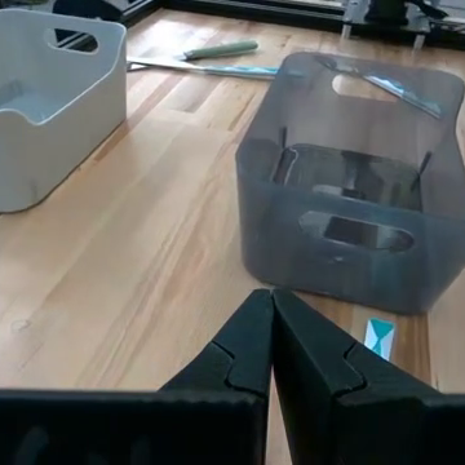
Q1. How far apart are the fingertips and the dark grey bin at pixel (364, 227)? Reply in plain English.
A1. Approximately 11.7 cm.

